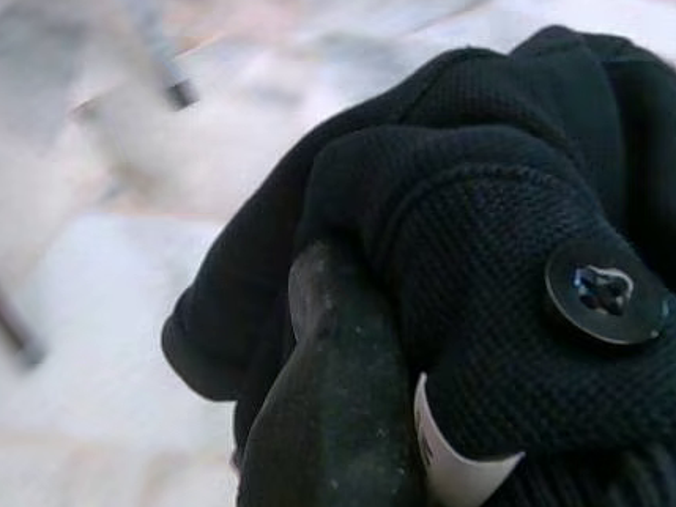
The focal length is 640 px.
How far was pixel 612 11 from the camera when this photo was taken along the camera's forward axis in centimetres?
92.9

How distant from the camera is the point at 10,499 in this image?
28.00 inches

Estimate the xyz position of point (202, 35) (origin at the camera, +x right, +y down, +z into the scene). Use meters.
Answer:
(-0.198, -0.320, 0.932)

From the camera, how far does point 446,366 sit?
6.0 cm

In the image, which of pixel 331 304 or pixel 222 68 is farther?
pixel 222 68

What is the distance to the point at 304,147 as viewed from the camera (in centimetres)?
11.1

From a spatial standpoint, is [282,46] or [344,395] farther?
[282,46]

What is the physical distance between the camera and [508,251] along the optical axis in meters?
0.061

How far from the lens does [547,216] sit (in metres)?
0.063

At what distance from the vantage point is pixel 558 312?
5.8 centimetres

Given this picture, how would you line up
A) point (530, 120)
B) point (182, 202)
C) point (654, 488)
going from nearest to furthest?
point (654, 488), point (530, 120), point (182, 202)

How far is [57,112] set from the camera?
892mm

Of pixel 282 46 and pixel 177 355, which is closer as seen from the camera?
pixel 177 355

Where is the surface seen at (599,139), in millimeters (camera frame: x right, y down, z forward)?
(44, -19, 103)

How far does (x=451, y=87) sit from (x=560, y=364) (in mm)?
53

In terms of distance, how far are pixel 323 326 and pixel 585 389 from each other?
27 millimetres

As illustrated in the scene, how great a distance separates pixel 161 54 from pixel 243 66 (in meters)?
0.121

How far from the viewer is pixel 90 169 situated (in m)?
0.863

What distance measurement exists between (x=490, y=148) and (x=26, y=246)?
0.866 m

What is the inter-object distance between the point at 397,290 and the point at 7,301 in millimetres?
845

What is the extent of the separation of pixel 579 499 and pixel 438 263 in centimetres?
2.6

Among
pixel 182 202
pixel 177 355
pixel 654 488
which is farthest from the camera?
pixel 182 202

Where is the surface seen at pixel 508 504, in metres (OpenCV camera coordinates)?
(0.017, 0.024, 0.061)
